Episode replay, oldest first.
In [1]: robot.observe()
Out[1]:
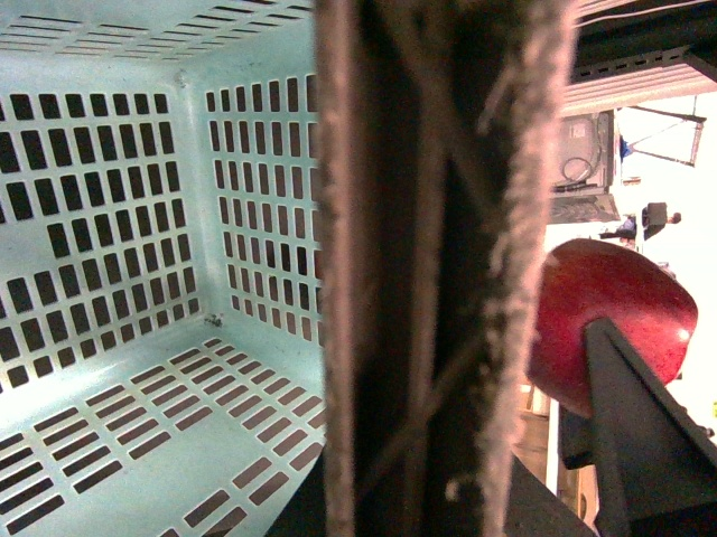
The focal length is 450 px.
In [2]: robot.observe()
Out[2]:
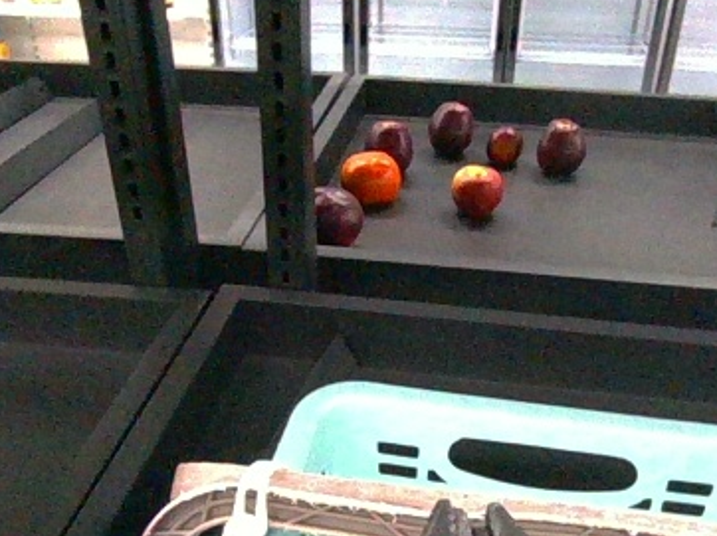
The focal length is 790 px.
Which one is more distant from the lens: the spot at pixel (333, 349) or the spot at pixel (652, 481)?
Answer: the spot at pixel (333, 349)
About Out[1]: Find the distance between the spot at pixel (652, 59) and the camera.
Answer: about 69.0 centimetres
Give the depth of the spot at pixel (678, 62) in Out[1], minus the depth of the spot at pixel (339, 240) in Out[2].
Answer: -36.3 centimetres
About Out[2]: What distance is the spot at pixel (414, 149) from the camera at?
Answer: about 143.8 centimetres
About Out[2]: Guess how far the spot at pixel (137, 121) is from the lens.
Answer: about 76.7 centimetres
